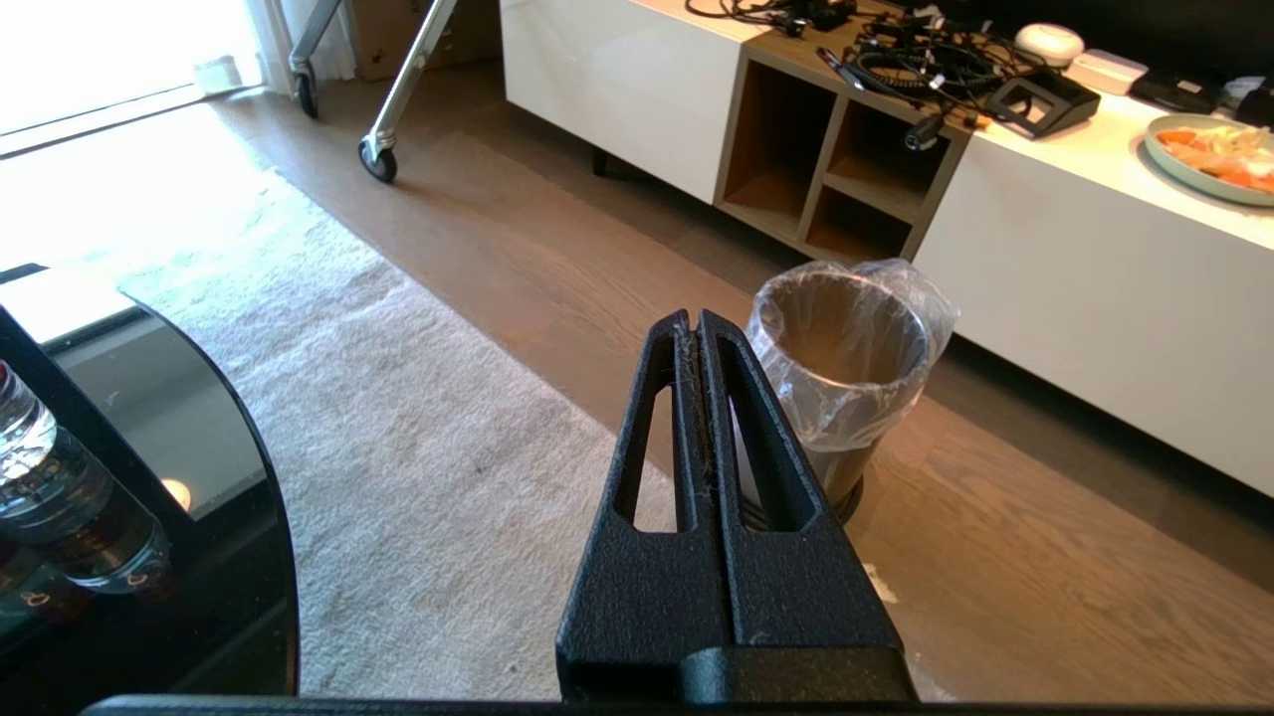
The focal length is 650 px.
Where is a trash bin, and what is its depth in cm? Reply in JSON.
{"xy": [851, 324], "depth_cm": 83.2}
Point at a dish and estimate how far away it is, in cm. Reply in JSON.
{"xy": [1178, 122], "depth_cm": 87.0}
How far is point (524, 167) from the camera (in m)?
1.511
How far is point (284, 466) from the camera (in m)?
0.920
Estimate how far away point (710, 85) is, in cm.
112.1
